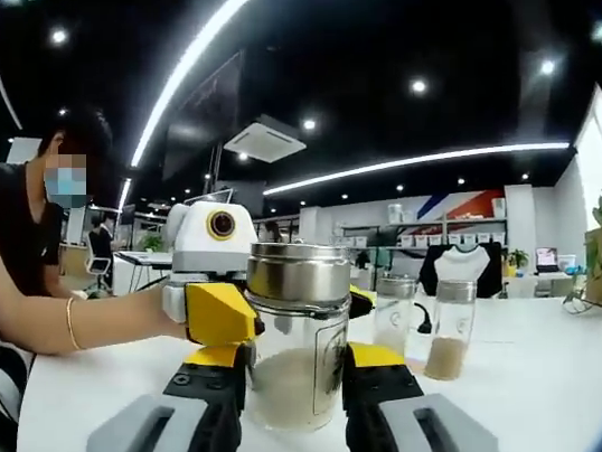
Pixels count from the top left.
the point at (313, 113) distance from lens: 296 centimeters.
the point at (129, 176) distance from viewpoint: 457 centimeters.
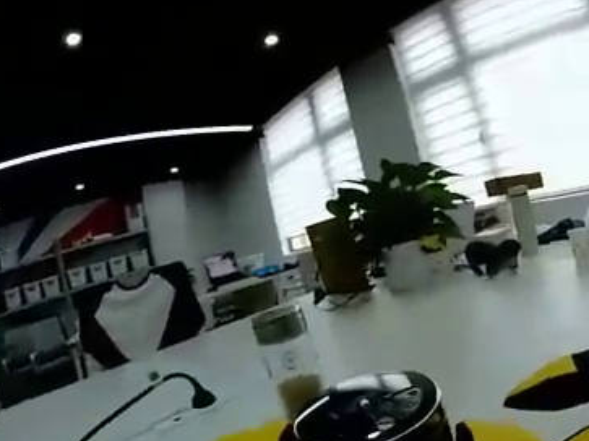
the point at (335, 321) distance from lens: 75 centimeters.
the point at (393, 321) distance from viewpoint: 61 centimeters.
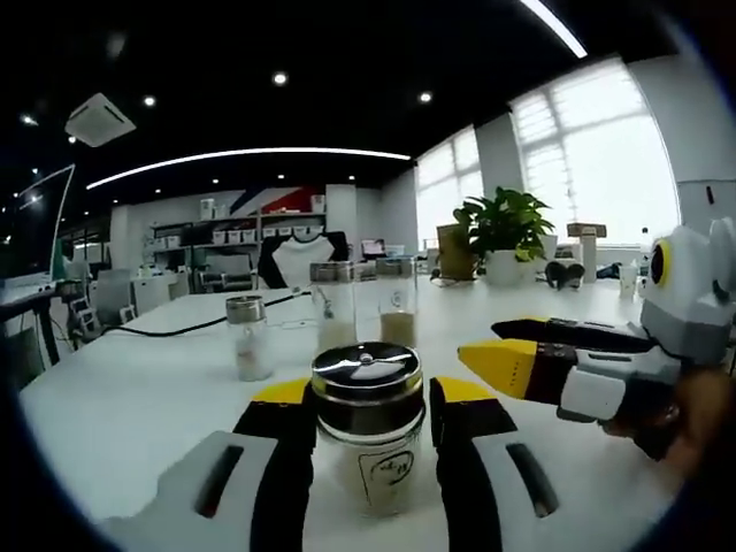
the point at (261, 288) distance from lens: 108 centimeters.
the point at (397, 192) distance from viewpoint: 494 centimeters.
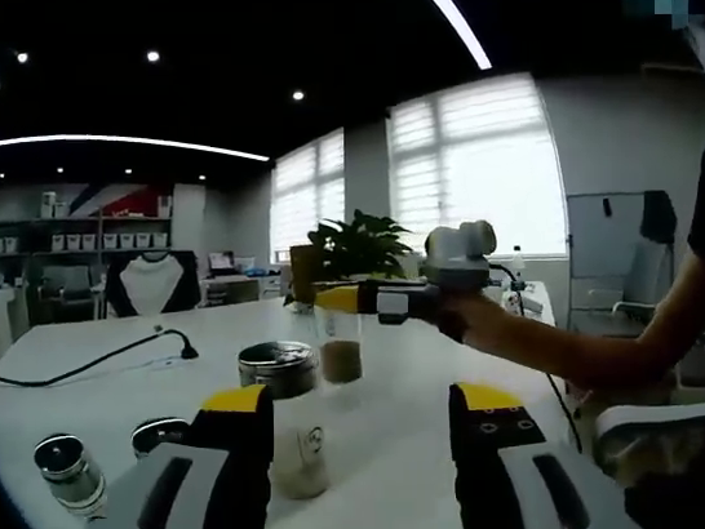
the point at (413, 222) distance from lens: 263 centimeters.
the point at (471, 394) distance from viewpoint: 9 centimeters.
